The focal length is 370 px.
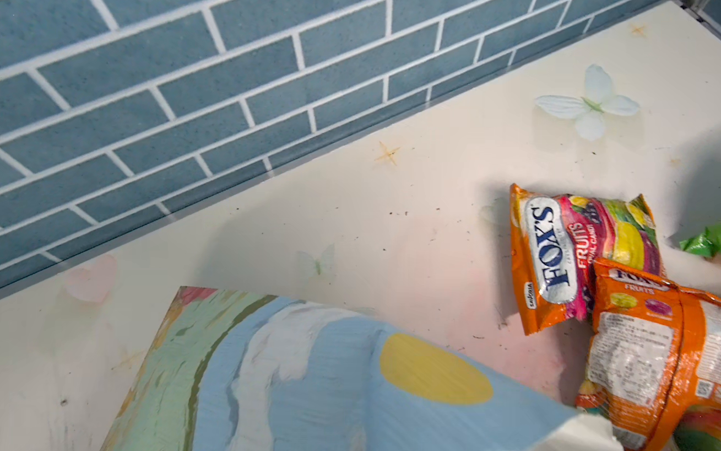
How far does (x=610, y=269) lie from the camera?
0.312 meters

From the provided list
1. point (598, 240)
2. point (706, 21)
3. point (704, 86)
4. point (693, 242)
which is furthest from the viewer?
point (706, 21)

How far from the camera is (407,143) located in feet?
1.452

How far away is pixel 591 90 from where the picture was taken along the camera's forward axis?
46.8 centimetres

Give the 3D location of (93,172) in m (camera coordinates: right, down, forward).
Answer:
(-0.247, -0.045, 0.351)

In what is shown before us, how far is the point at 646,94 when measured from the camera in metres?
0.461

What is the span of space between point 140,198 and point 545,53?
1.749 feet

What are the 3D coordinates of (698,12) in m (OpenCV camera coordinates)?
(0.499, -0.291, 0.570)

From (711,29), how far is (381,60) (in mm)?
493

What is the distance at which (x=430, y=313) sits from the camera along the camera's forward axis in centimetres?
35.0

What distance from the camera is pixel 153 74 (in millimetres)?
310

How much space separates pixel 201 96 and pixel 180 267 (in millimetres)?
159

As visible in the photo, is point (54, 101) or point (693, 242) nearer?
point (54, 101)

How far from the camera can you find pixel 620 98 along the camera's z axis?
1.510 ft

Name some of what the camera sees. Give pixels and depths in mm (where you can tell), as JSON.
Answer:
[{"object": "paper bag", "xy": [297, 401]}, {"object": "snack packets", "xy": [674, 373], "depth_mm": 267}]

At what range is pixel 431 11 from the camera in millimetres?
388

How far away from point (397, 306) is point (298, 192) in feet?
0.535

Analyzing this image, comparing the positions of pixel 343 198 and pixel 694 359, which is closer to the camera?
pixel 694 359
